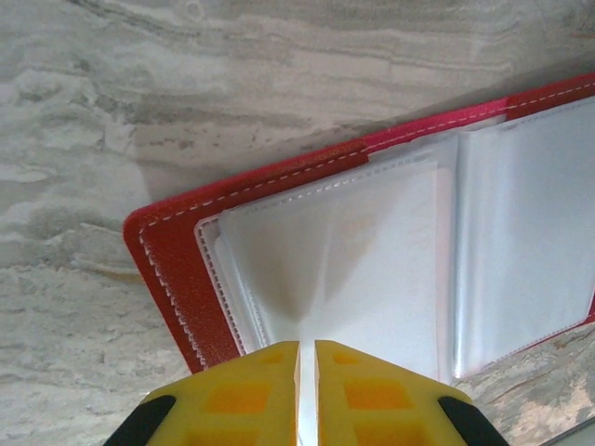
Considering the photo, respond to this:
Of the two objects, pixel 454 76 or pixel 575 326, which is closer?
pixel 454 76

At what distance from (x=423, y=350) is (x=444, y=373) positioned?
0.066 feet

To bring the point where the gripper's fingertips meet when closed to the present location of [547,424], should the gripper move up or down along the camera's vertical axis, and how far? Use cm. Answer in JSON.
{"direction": "down", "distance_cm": 7.5}

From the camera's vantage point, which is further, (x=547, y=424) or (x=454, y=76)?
(x=547, y=424)

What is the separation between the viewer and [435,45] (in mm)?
88

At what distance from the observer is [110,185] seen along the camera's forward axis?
77mm

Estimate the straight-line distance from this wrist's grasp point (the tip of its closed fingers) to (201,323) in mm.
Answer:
29

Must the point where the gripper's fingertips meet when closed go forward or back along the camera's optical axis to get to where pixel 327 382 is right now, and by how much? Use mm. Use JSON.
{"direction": "back", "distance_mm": 25}

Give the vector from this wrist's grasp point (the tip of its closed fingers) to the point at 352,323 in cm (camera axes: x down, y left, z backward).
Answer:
(-0.6, -1.4, -1.4)

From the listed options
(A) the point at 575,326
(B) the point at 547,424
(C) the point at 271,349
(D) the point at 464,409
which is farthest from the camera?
(B) the point at 547,424

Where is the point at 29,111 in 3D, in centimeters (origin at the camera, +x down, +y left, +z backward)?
(-2.1, 5.1, -6.7)

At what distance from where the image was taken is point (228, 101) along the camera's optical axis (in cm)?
7.8

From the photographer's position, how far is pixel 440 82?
0.093m

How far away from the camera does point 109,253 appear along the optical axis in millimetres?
82

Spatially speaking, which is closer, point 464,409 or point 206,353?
point 464,409

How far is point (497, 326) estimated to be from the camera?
13.2 cm

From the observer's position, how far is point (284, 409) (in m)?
0.059

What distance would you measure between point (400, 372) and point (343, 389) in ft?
0.042

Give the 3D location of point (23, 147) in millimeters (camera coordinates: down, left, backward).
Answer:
(-15, 53, -69)

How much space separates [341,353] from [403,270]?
0.118 ft

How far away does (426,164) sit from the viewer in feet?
0.314

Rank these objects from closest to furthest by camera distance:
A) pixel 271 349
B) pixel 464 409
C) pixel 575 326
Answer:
pixel 464 409, pixel 271 349, pixel 575 326

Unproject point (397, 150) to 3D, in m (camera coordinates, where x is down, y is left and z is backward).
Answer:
(-0.019, -0.024, -0.092)

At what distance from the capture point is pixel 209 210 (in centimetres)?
8.3

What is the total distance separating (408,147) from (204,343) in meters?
0.074

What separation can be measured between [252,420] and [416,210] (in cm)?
6.7

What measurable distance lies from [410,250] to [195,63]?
7.3cm
